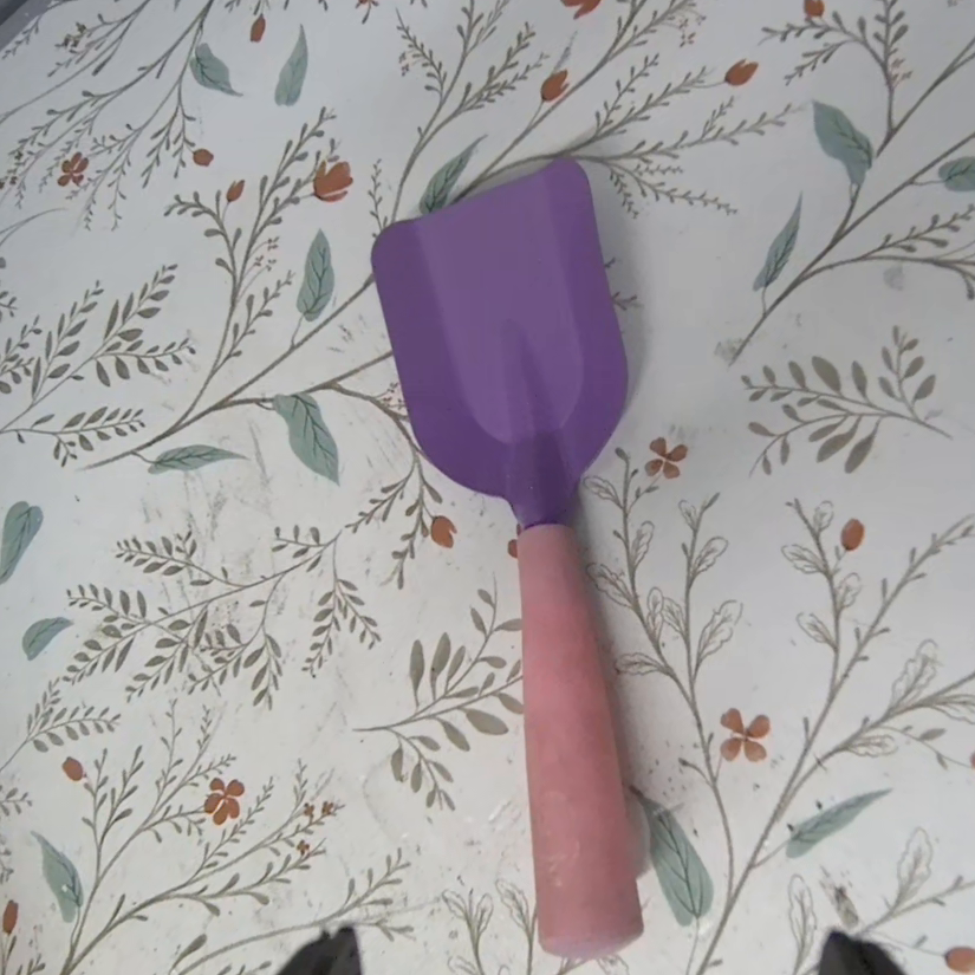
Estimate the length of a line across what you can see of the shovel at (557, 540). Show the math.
Actual size ≈ 17.9 cm
Opposite edges: (473, 197), (633, 845)
Apparent size = √((633 - 473)² + (845 - 197)²) = 667 px
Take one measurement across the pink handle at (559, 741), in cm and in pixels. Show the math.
Actual size ≈ 2.3 cm
Opposite edges: (526, 744), (615, 737)
Apparent size = √((615 - 526)² + (744 - 737)²) = 89 px
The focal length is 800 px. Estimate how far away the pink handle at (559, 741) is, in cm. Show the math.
Distance from the camera = focal length × actual size / apparent size = 800 × 2.3 / 89 = 20.7 cm
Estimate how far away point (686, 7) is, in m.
0.258
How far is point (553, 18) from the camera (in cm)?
27.3
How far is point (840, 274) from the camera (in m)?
0.228
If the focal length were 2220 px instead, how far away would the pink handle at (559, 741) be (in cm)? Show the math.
Distance from the camera = focal length × actual size / apparent size = 2220 × 2.3 / 89 = 57.4 cm
